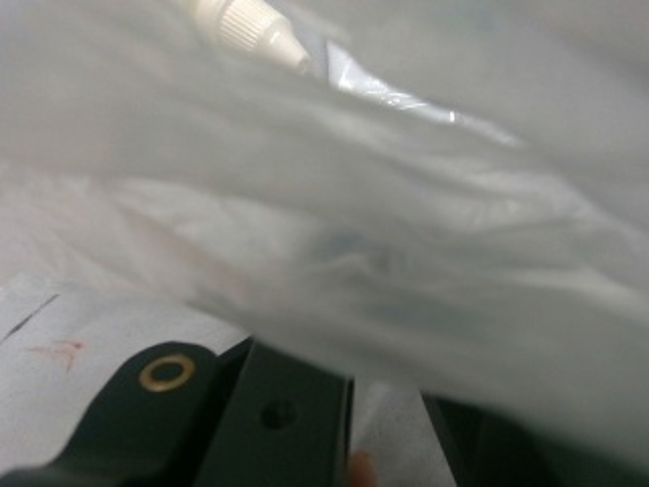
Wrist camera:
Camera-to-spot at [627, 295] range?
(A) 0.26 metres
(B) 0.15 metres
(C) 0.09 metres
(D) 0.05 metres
C
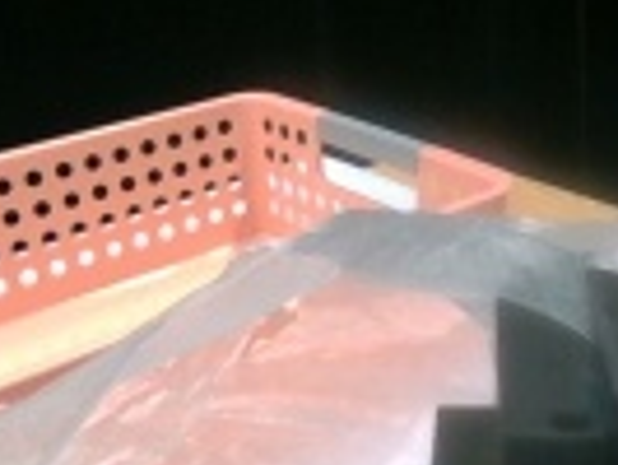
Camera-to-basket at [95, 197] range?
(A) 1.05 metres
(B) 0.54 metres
B
